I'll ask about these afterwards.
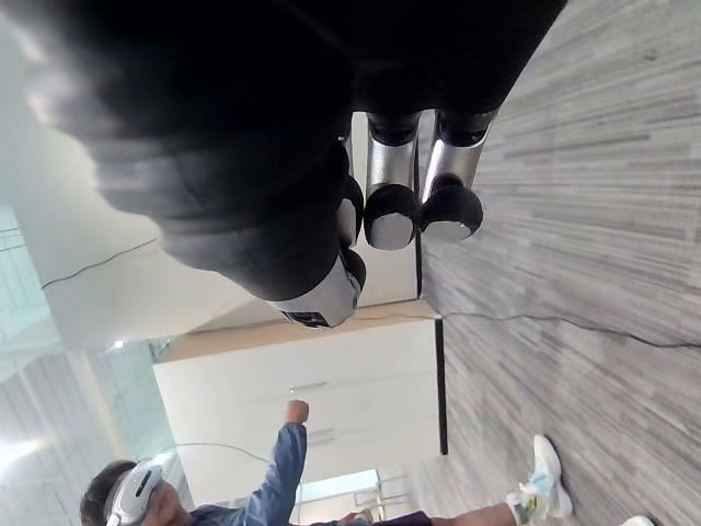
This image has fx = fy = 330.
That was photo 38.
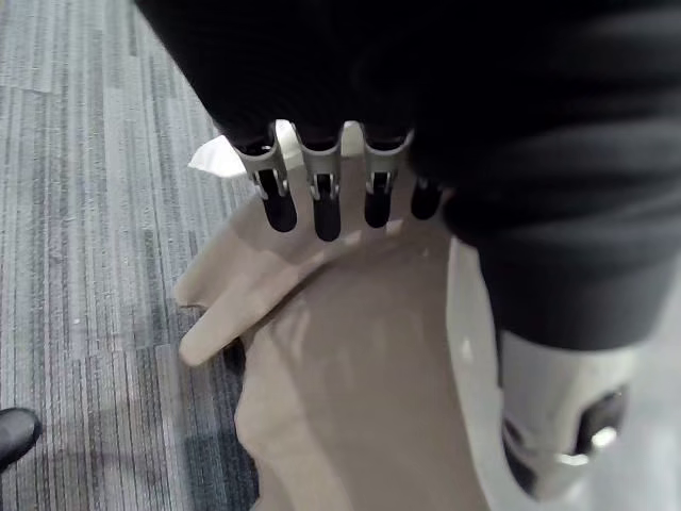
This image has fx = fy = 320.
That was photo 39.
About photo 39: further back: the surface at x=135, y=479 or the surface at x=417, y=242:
surface at x=135, y=479
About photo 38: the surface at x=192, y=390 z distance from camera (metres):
1.9
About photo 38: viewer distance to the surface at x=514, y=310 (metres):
1.3
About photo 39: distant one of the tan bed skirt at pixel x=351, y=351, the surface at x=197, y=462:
surface at x=197, y=462
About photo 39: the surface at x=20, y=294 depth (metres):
0.5
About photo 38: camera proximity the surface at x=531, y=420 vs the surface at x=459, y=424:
surface at x=531, y=420
